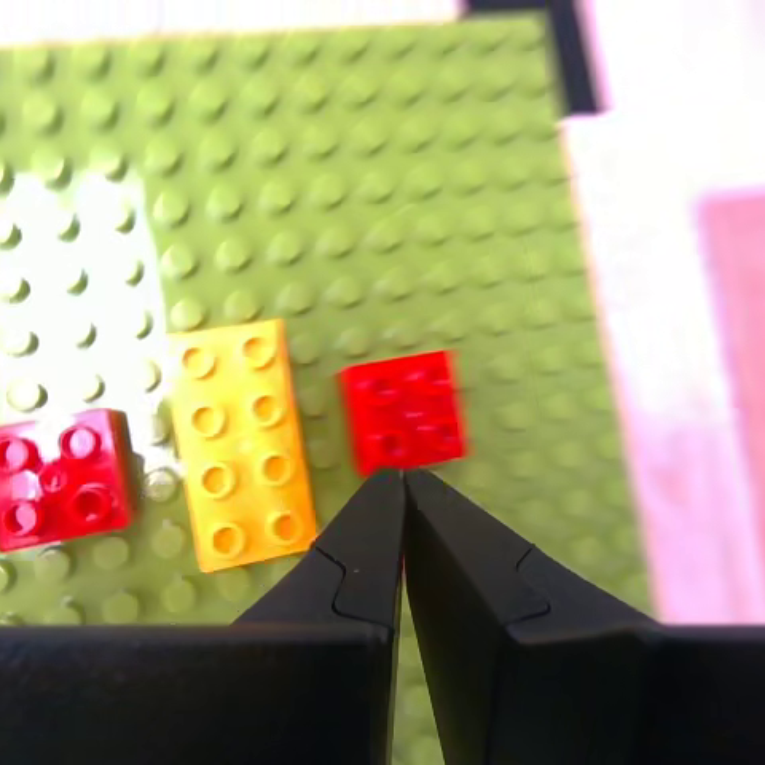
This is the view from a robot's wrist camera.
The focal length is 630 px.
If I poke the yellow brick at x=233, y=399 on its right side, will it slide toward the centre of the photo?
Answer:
no
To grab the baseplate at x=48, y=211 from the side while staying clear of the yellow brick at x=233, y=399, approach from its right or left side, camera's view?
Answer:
left
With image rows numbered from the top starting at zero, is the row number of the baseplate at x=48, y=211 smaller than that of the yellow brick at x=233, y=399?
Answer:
yes
